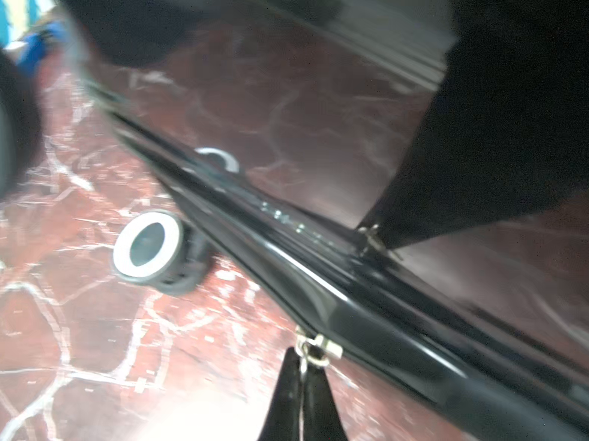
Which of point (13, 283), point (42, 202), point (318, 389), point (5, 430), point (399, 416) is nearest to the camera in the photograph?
point (318, 389)

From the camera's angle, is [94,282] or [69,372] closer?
[69,372]

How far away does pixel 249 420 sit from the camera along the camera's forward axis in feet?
0.597

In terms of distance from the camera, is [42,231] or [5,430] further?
[42,231]

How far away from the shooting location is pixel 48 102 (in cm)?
33.8

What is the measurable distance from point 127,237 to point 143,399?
115 mm

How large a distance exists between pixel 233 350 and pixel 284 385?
14.3 centimetres

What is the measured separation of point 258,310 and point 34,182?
0.297m

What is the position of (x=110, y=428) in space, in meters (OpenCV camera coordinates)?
(-0.136, 0.144, 0.191)

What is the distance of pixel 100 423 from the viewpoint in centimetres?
19.3

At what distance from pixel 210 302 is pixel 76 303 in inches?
4.89

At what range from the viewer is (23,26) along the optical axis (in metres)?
0.472

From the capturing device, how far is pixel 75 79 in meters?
0.351

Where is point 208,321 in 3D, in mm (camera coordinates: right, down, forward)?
(-71, 78, 210)

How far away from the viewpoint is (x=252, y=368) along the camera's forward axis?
7.63 inches

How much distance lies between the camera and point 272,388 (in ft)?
0.615

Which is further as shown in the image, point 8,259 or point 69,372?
point 8,259

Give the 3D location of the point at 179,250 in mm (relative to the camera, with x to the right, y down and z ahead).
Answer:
(-83, 20, 184)

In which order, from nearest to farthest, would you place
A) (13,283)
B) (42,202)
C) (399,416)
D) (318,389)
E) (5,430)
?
(318,389) → (399,416) → (5,430) → (13,283) → (42,202)

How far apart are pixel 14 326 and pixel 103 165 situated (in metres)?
0.160

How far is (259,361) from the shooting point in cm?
19.5

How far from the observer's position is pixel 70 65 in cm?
36.4

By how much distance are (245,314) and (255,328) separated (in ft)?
0.043
